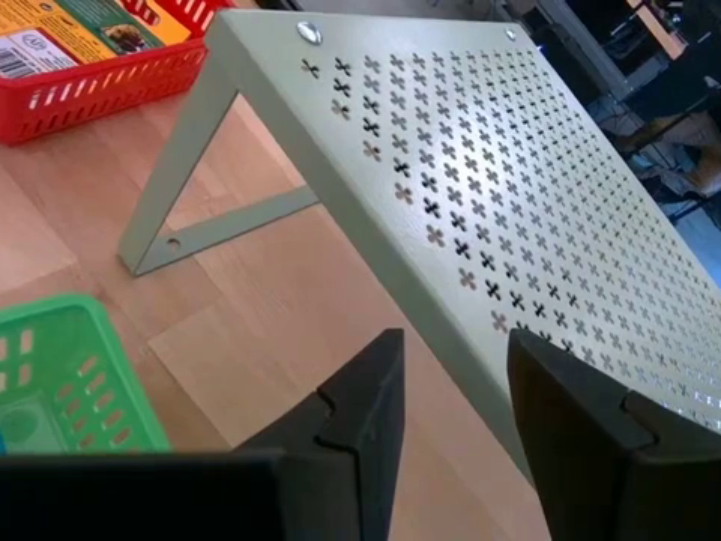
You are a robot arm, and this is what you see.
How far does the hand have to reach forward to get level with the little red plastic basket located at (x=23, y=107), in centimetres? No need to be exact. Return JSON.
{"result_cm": 13}

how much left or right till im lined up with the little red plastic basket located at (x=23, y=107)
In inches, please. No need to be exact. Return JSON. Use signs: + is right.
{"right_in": -7}

